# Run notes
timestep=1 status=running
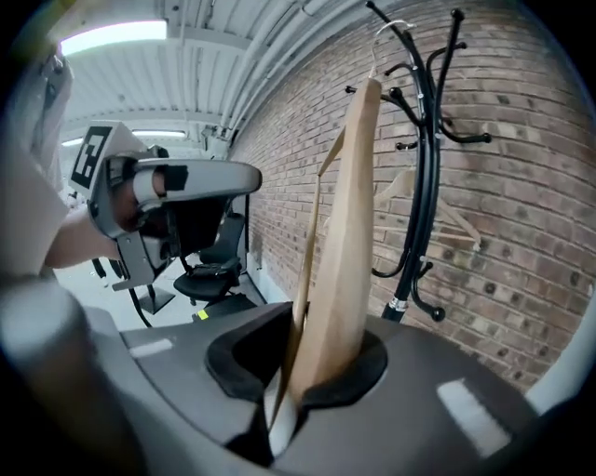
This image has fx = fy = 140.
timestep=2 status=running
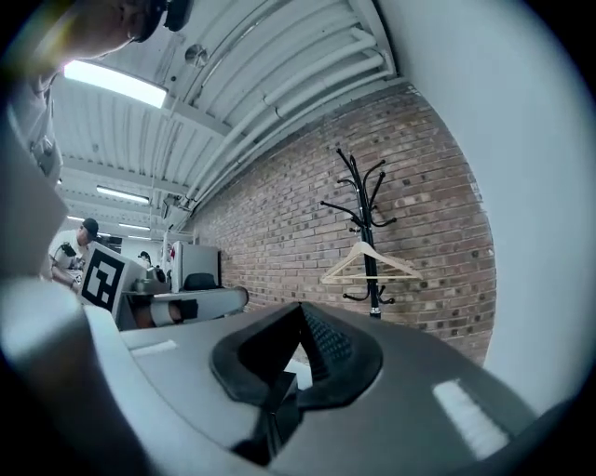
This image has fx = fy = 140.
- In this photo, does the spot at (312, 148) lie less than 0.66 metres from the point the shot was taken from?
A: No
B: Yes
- A
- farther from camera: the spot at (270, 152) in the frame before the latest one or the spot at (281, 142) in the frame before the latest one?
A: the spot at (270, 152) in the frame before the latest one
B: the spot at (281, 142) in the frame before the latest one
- A
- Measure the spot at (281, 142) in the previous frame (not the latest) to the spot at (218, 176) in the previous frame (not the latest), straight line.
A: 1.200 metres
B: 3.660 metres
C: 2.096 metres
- A
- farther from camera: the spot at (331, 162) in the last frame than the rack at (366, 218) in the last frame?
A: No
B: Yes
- B
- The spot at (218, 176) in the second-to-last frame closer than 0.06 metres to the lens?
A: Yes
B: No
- B
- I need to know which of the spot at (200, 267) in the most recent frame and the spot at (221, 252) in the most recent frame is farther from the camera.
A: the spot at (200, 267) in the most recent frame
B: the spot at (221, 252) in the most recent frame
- B
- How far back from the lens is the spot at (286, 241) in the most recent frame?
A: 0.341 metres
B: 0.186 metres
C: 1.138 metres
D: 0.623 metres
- C
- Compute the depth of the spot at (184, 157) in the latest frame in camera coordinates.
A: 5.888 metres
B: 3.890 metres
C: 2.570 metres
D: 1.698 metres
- D
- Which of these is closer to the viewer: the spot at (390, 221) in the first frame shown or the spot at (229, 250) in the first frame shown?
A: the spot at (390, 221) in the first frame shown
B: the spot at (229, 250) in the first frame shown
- A
